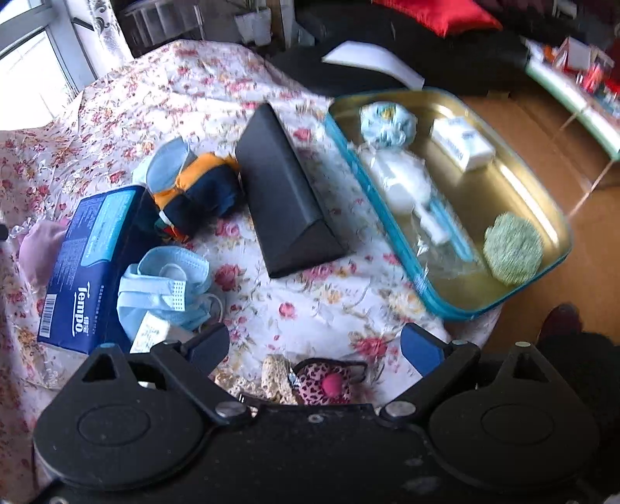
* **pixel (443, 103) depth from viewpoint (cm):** 34
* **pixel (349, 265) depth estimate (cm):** 23
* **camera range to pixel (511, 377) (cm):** 6
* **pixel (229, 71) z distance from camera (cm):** 42
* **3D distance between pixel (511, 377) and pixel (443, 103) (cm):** 40
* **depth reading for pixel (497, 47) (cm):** 73
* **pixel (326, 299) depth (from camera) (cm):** 21
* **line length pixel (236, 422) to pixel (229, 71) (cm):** 53
